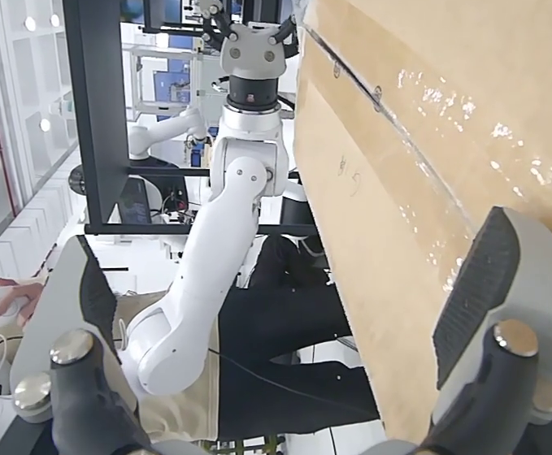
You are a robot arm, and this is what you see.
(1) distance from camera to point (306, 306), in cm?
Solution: roughly 93.3 cm
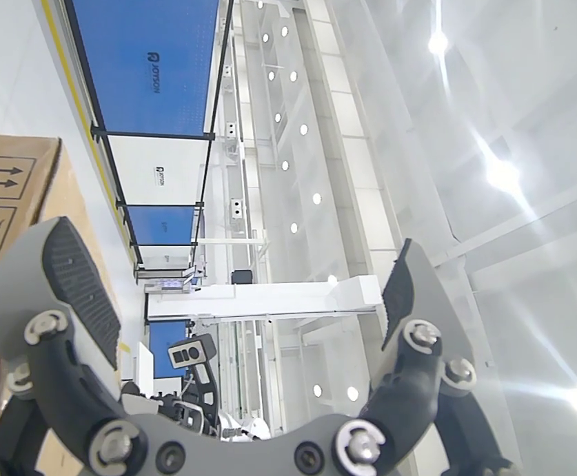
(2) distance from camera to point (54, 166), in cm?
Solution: roughly 18.2 cm
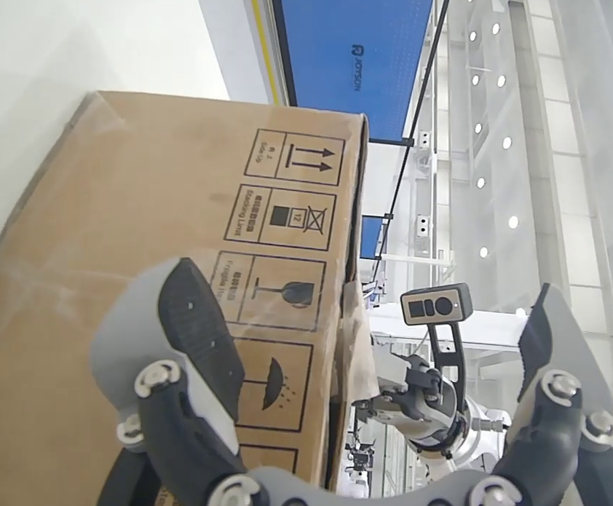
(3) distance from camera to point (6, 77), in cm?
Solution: roughly 17.7 cm
